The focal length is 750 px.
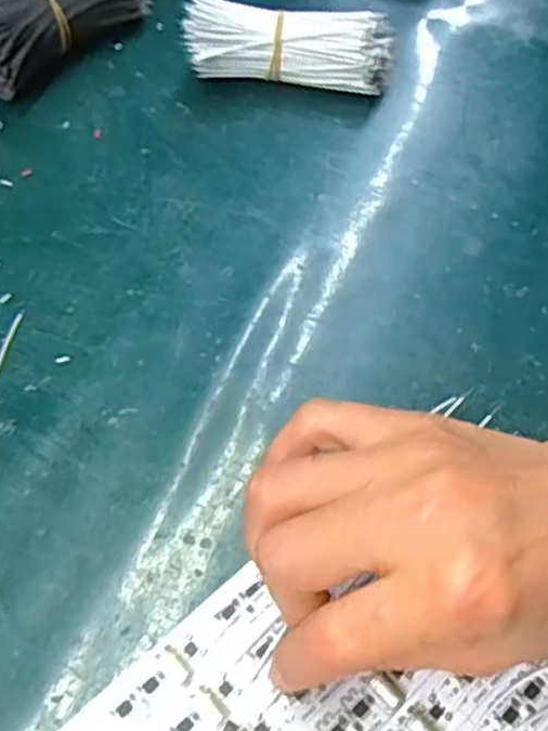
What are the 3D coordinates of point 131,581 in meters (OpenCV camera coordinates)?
(-0.051, 0.077, 0.266)

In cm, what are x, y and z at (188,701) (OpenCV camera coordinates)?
(-2.9, 11.2, 24.3)

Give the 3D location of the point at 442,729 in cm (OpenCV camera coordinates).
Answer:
(5.6, 12.1, 23.8)

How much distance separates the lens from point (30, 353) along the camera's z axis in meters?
0.32

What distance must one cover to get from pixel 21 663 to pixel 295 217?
0.716ft

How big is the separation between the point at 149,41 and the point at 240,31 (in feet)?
0.20

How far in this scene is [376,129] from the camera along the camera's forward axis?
1.236 feet

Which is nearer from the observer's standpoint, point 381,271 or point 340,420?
point 340,420

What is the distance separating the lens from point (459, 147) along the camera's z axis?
370mm

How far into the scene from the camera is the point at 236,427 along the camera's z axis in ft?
0.97

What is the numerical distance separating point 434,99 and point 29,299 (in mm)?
217

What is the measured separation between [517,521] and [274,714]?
109mm

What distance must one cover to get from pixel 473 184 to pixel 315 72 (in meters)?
0.09

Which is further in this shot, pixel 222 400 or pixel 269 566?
pixel 222 400

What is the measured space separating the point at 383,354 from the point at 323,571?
12.9 centimetres

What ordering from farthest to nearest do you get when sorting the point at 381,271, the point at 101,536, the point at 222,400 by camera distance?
the point at 381,271
the point at 222,400
the point at 101,536

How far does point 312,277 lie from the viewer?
33.3 centimetres

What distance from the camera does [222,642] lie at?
254 mm

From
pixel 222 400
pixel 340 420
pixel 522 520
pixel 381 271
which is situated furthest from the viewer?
pixel 381 271

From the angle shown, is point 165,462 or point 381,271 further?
point 381,271

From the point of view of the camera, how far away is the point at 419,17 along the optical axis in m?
0.41

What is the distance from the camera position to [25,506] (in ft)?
0.92

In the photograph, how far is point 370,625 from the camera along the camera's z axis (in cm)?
19.1
